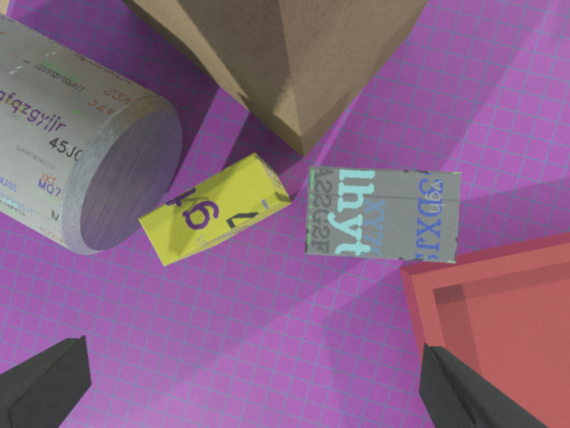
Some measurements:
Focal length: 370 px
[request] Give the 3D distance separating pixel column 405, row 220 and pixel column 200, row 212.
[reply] About 6.5 cm
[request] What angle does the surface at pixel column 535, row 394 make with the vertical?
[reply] About 90 degrees
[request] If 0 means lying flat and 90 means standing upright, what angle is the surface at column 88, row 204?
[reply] About 90 degrees
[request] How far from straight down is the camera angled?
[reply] About 4 degrees
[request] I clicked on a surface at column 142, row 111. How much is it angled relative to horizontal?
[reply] About 66 degrees
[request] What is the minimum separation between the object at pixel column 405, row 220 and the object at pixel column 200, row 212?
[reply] About 0.9 cm
